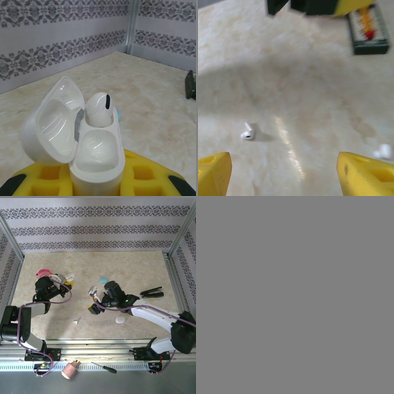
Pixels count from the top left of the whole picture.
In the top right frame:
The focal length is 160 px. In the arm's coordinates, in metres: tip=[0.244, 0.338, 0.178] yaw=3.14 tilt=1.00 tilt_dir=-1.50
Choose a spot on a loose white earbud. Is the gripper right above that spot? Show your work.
Loose white earbud: at (247, 133)
Spot straight below the gripper: (297, 181)
Offset right in the image ≈ -0.078 m
Offset up in the image ≈ 0.072 m
Image right, in the arm's axes = (cos(yaw), sin(yaw)) = (cos(3.14), sin(3.14)) = (-1.000, 0.002)
Image up, in the arm's axes = (-sin(yaw), cos(yaw)) = (-0.002, -1.000)
Move = offset right · image right + offset up · image up = -0.078 · (-1.000, 0.002) + 0.072 · (-0.002, -1.000) = (0.078, -0.072) m
Target = tip + move = (0.244, 0.338) + (0.078, -0.072) = (0.322, 0.266) m
Distance to move = √(0.078² + (-0.072)²) = 0.106 m
Lined up (within 0.02 m)? 0.106 ≥ 0.02, so no
